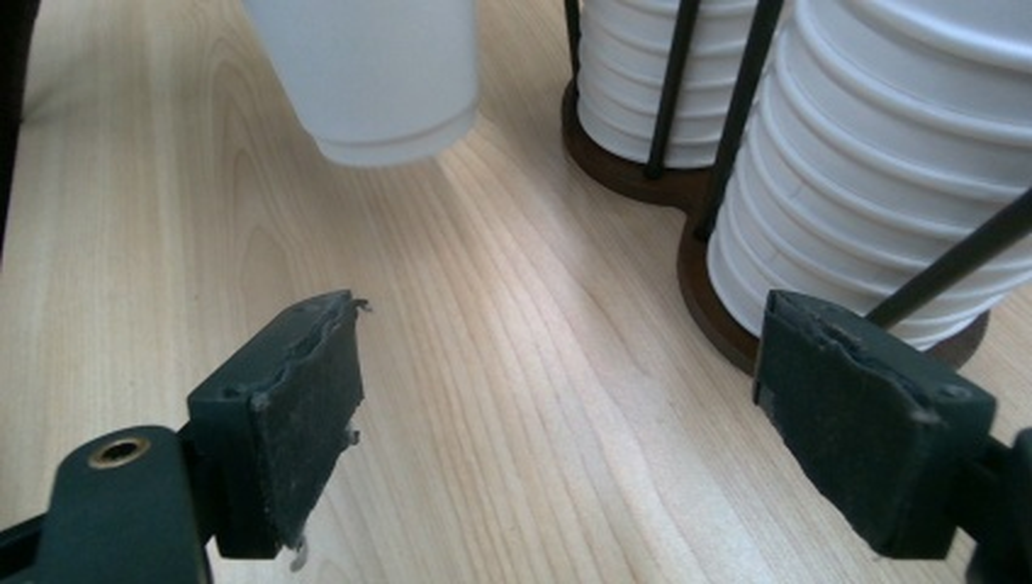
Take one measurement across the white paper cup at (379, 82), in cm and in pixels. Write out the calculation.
Actual span ≈ 6.3 cm
Opposite edges: (283, 82), (475, 82)
Span in pixels = 475 − 283 = 192 px
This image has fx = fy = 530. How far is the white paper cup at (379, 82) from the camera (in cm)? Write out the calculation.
Depth = focal length × actual span / span in pixels = 530 × 6.3 / 192 = 17.4 cm
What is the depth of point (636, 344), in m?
0.202
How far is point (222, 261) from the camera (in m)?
0.244
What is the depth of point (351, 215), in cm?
25.1
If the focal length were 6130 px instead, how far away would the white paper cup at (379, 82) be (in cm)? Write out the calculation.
Depth = focal length × actual span / span in pixels = 6130 × 6.3 / 192 = 201.1 cm
